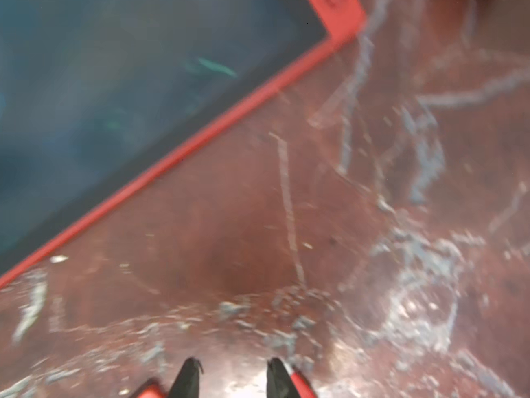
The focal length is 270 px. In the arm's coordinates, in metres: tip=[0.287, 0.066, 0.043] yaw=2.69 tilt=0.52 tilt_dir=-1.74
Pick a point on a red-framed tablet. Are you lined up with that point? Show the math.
Red-framed tablet: at (40, 89)
Where the gripper would land: (242, 340)
Error right in the image ≈ -0.095 m
Error up in the image ≈ 0.107 m
Image right, in the arm's axes = (cos(yaw), sin(yaw)) = (cos(2.69), sin(2.69)) = (-0.900, 0.436)
Image up, in the arm's axes = (-sin(yaw), cos(yaw)) = (-0.436, -0.900)
Move = error right · image right + error up · image up = -0.095 · (-0.900, 0.436) + 0.107 · (-0.436, -0.900) = (0.039, -0.138) m
Goal = tip + move = (0.287, 0.066) + (0.039, -0.138) = (0.326, -0.072) m
Distance to move = √(0.039² + (-0.138)²) = 0.143 m
Lined up (within 0.02 m)? 0.143 ≥ 0.02, so no
